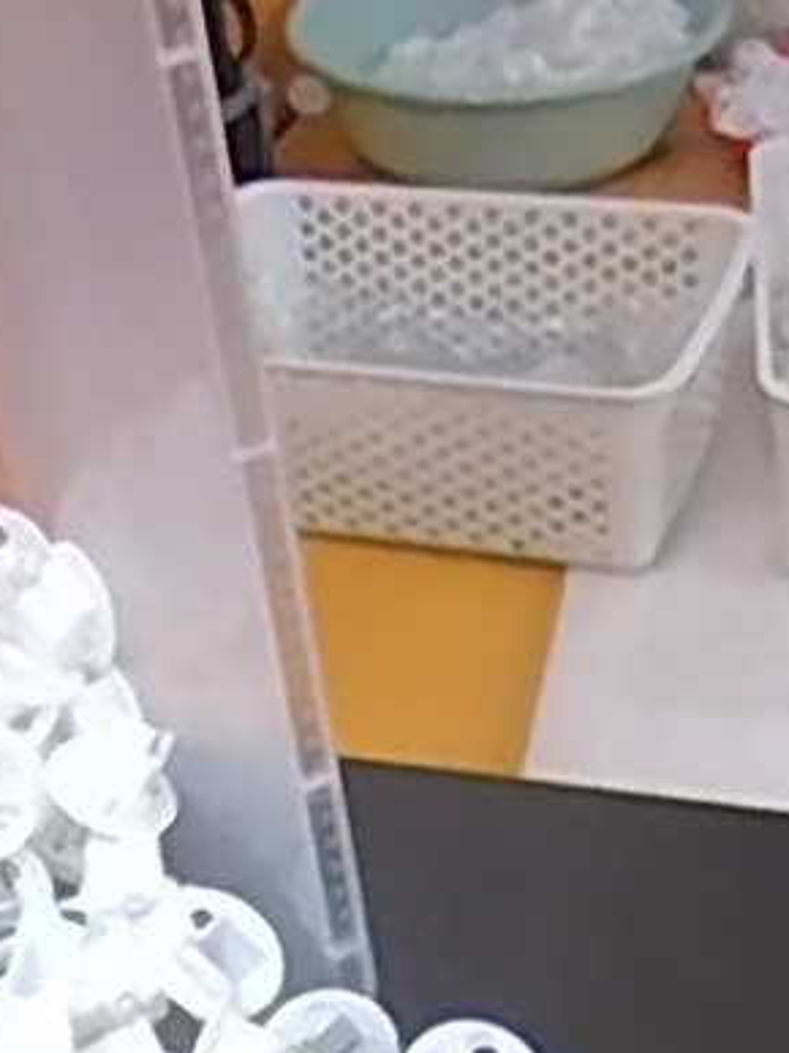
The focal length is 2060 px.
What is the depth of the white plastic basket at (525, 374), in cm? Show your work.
Opposite edges: (253, 316), (746, 316)
Physical span ~ 27.0 cm
Apparent span = 746 - 253 = 493 px
Distance = focal length * physical span / apparent span = 2060 * 27.0 / 493 = 112.8 cm
